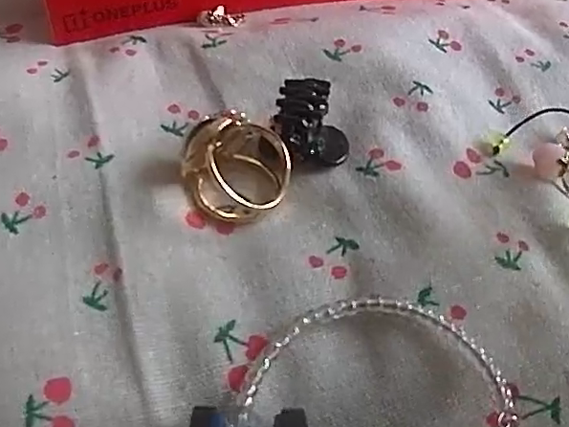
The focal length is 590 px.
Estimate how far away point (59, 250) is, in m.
0.142
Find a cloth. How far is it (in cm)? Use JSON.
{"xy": [556, 318], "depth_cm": 13.1}
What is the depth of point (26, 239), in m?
0.143
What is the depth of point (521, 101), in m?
0.173
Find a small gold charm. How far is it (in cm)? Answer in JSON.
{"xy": [219, 14], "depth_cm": 19.6}
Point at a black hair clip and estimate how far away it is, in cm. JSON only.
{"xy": [308, 123], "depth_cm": 14.9}
